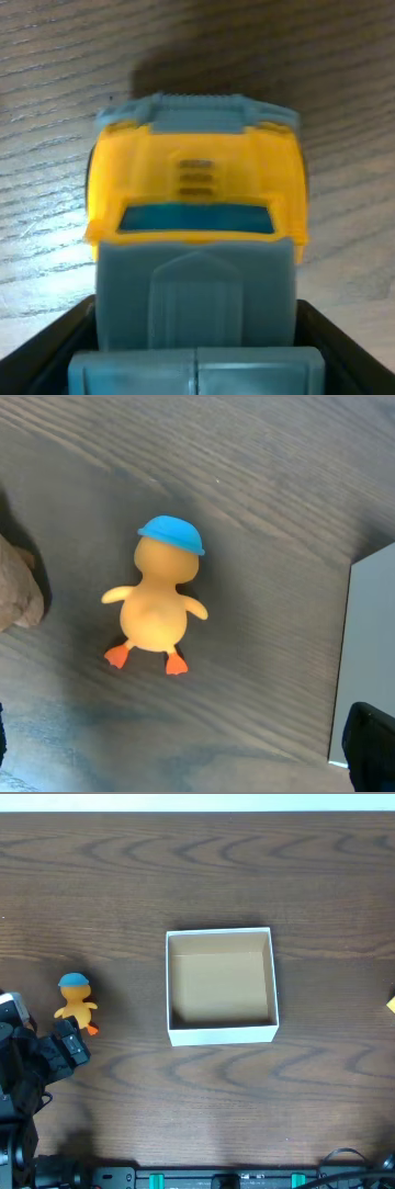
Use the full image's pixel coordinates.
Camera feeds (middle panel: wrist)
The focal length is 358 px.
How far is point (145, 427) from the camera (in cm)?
34.6
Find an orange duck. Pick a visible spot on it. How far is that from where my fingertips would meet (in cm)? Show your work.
Where the fingertips would meet: at (165, 721), depth ≈ 9.5 cm
Orange duck: at (160, 595), depth ≈ 25.7 cm
Forward = object depth - fingertip depth = 25.7 - 9.5 = 16.2 cm
Right of the fingertips ≈ -0.5 cm
Down from the fingertips ≈ -3.4 cm
Total distance = sqrt(forward^2 + right^2 + down^2) = sqrt(16.2^2 + (-0.5)^2 + (-3.4)^2) = 16.6 cm
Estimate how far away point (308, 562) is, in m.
0.343
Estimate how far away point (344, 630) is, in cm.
33.1
